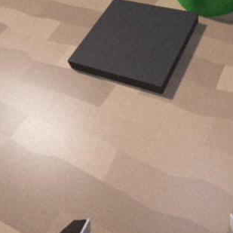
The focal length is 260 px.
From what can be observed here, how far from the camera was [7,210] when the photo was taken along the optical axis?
0.478 ft

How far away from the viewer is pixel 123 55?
175 mm

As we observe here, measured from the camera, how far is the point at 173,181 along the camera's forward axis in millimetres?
132

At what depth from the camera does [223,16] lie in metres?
0.185

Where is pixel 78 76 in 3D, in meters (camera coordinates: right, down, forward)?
(-0.025, -0.027, 0.185)

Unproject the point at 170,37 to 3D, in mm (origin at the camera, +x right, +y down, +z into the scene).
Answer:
(37, -54, 174)

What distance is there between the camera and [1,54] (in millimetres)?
214

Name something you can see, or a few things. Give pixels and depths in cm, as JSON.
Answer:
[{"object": "tile", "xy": [136, 44], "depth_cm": 17.8}]

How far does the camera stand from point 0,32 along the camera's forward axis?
230 mm

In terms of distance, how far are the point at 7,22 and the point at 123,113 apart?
144mm

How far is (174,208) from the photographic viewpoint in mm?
125

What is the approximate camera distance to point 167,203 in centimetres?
12.7

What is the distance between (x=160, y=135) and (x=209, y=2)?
0.105 metres
